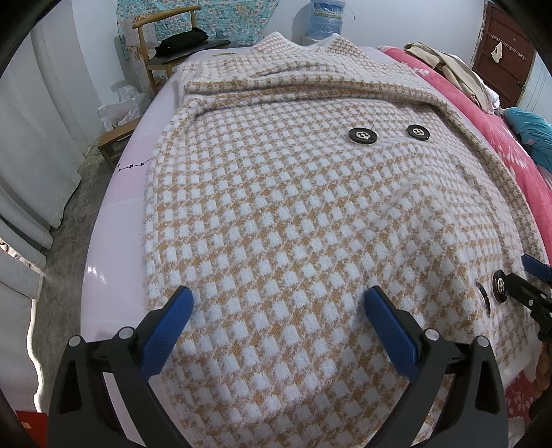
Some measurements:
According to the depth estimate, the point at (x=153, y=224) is 4.9 in from the camera.
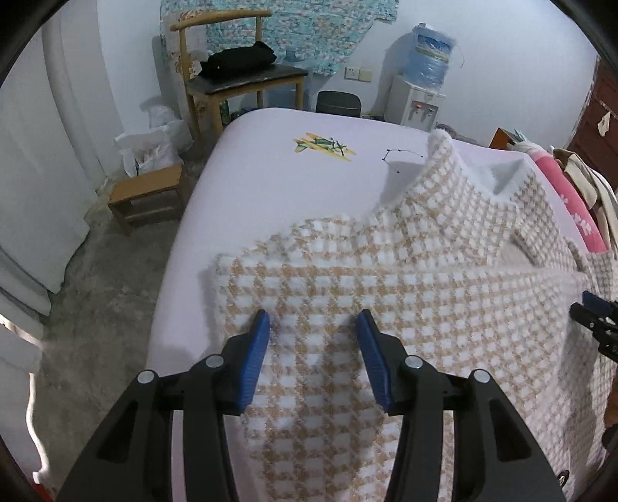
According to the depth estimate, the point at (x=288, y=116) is 10.7 in from the camera.
